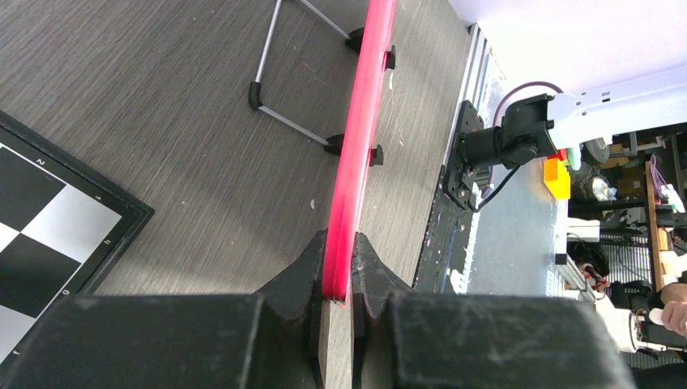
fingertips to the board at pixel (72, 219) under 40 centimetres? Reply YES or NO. YES
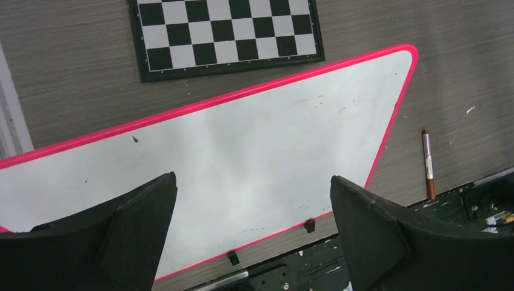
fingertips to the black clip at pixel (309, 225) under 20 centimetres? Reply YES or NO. NO
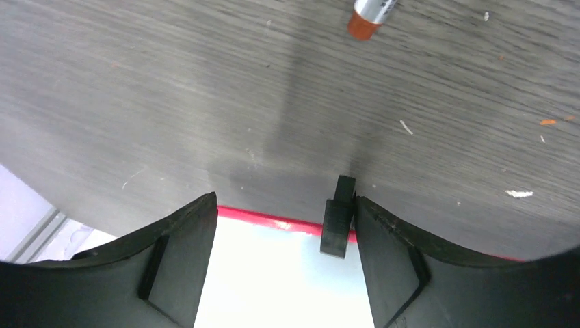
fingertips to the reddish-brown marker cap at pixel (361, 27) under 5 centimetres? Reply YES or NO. NO
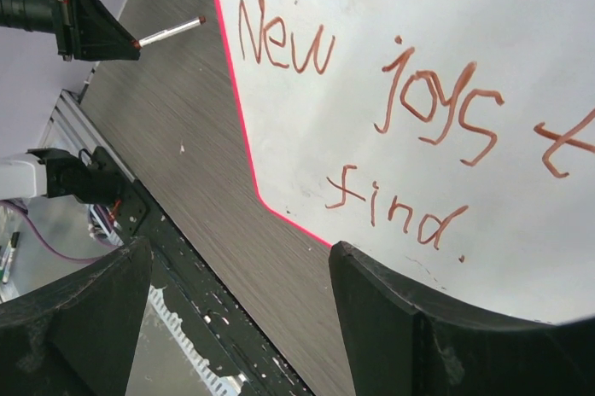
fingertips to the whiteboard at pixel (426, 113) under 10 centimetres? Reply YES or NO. NO
